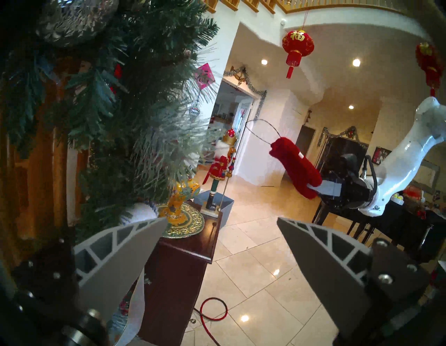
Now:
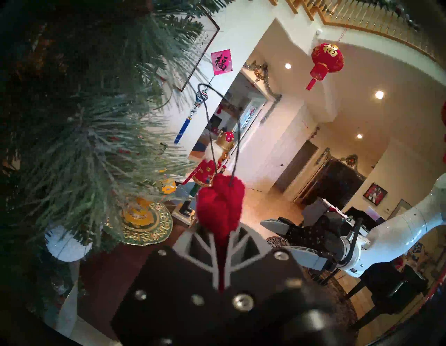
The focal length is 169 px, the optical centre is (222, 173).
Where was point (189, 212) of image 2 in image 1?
[214, 207]
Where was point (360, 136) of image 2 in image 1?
[351, 107]
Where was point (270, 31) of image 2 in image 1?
[238, 35]
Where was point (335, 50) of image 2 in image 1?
[302, 34]
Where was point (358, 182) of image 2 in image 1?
[363, 151]
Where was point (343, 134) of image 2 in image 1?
[335, 109]
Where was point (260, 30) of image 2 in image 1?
[230, 37]
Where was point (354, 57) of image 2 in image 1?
[323, 34]
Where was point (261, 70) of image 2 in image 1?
[240, 73]
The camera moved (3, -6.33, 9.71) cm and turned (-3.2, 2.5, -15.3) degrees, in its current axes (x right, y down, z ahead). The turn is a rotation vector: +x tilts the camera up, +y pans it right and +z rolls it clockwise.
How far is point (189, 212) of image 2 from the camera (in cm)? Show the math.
Same point in image 1: (214, 207)
Lens distortion: small
With the camera's turn undone = (214, 207) rotated by (3.2, -2.5, 15.3) degrees = (199, 193)
Parallax in y = 193 - 212 = -19 px
Pixels from centre = 193 - 173 = 20 px
Depth = (focal length * move down - pixels from centre * move ahead) / parallax = (169 * (-6.33) - 20 * 9.71) / (-19) = (-1069.77 - 194.2) / (-19) = -1263.97 / (-19) = 66.5 cm
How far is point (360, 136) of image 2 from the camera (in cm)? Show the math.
Same point in image 1: (351, 107)
Lens distortion: too large to triangulate
Depth ~ 381.6 cm
